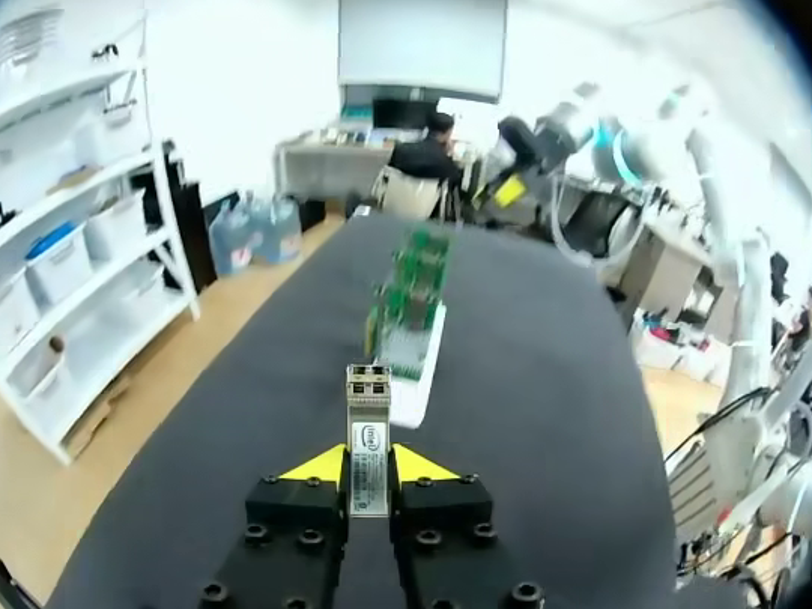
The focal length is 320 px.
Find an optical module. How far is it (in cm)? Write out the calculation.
Position in the image: (369, 414)
Edge pixels: (346, 441), (390, 441)
Apparent size = 390 - 346 = 44 px
Actual size ~ 1.6 cm
Depth = focal length * actual size / apparent size = 320 * 1.6 / 44 = 11.6 cm
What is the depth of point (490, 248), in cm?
73.0
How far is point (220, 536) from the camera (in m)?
0.236
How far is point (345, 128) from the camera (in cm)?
285.4
